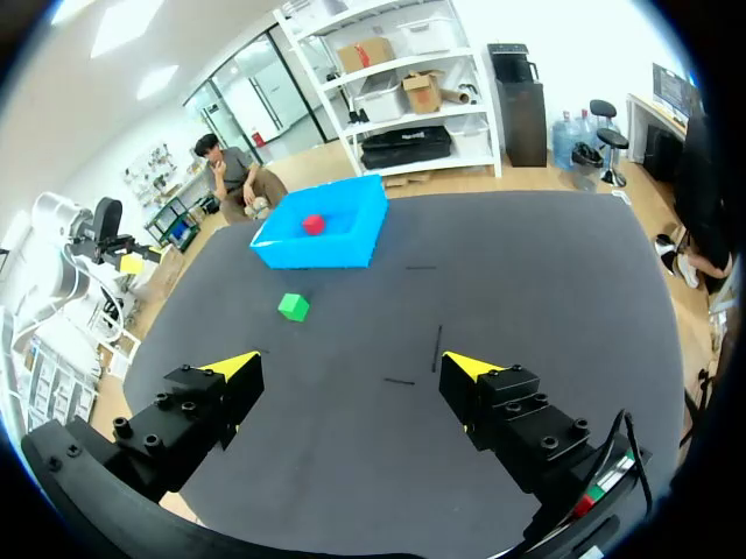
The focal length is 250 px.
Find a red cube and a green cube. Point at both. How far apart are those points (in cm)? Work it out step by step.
Red cube: pixel (315, 224), depth ≈ 47.4 cm
Green cube: pixel (294, 305), depth ≈ 35.1 cm
Difference across the image ≈ 14.3 cm
Depth difference = 47.4 − 35.1 = 12.3 cm
Total distance = √(difference across the image² + depth difference²) = √(14.3² + 12.3²) = 18.9 cm
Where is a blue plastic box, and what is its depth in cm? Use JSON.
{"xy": [345, 197], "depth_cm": 47.9}
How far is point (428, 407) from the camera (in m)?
0.22
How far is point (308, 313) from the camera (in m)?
0.37
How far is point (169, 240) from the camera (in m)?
2.99
